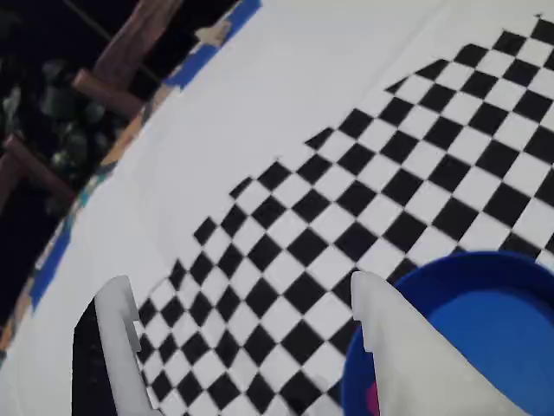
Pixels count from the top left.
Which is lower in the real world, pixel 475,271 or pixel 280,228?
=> Of pixel 475,271 and pixel 280,228, pixel 280,228 is lower.
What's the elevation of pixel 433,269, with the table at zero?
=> Measured up from the table, pixel 433,269 is at 1.4 inches.
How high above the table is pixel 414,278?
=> Relative to the table, the height of pixel 414,278 is 1.4 inches.
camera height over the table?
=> The camera is 8.0 inches above the table.
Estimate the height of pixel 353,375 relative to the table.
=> Pixel 353,375 is 1.4 inches above the table.
